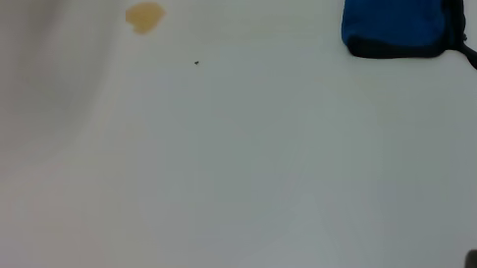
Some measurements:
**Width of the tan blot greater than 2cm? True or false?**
True

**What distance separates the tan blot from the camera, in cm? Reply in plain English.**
Roughly 63.8cm from the viewpoint.

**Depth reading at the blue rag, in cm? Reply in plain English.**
It's about 62.1cm away.

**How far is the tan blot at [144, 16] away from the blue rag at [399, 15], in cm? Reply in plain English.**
approx 26.9cm

